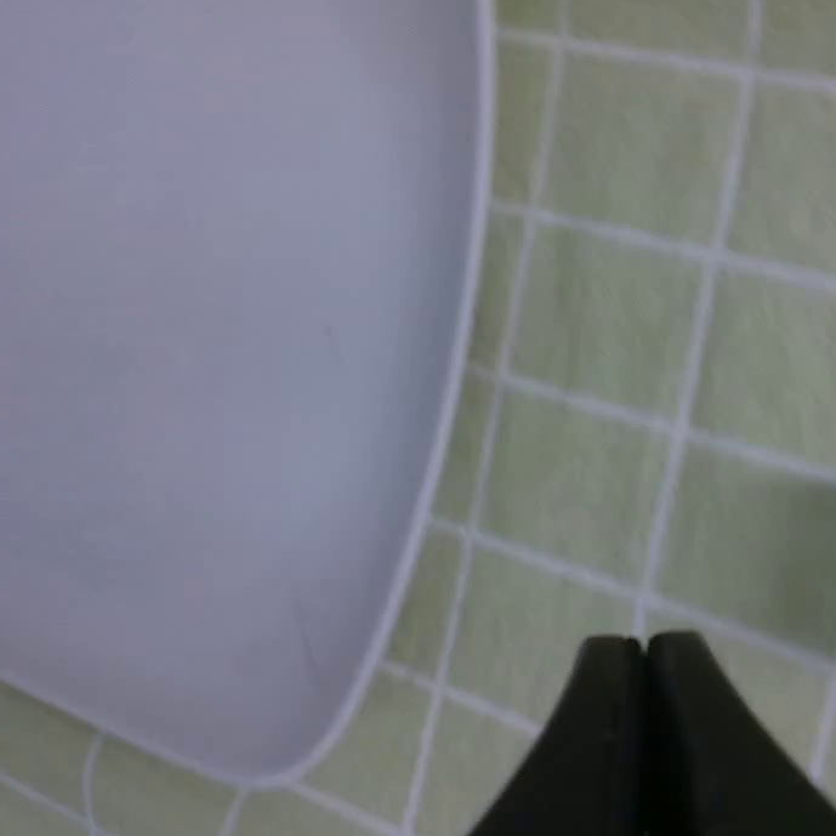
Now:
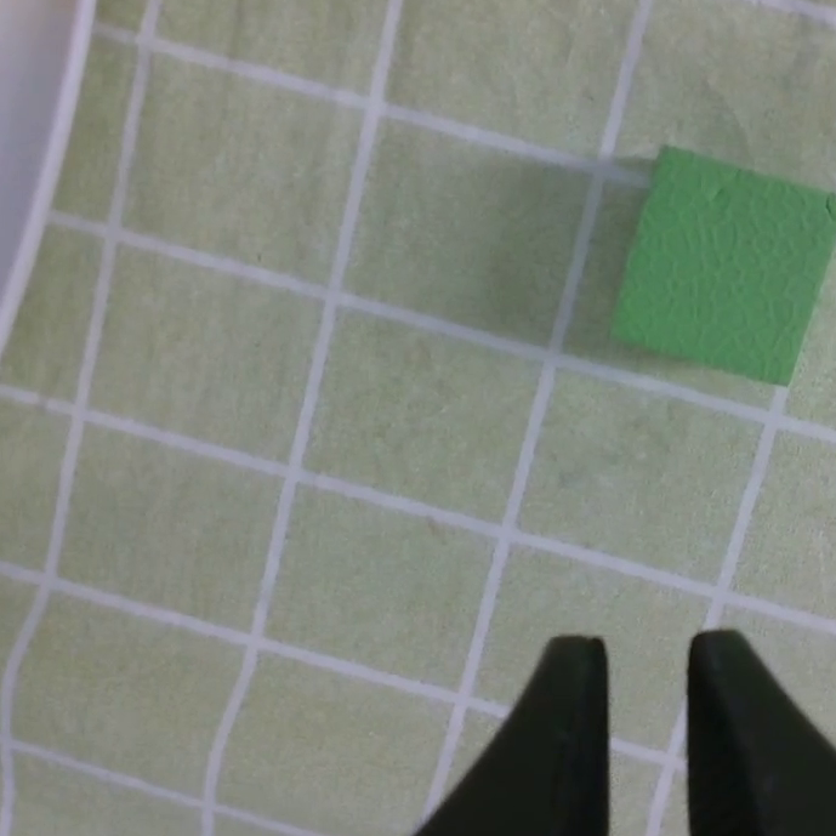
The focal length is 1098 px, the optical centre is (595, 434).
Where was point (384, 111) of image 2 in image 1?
[687, 434]
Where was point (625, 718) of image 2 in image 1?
out of view
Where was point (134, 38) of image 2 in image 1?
[492, 376]
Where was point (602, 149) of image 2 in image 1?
out of view
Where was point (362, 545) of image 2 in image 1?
hidden
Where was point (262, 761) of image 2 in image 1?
out of view
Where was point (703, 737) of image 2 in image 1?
on the gripper
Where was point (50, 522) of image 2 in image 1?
[410, 774]
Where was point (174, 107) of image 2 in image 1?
[521, 438]
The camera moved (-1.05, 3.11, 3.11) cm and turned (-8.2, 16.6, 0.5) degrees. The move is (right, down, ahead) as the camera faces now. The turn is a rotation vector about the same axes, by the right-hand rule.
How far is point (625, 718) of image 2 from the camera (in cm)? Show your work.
Same point in image 1: out of view, so can't triangulate
Estimated depth ~ 24.6 cm
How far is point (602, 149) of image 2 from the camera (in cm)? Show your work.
Same point in image 1: out of view, so can't triangulate
Estimated depth ~ 22.7 cm
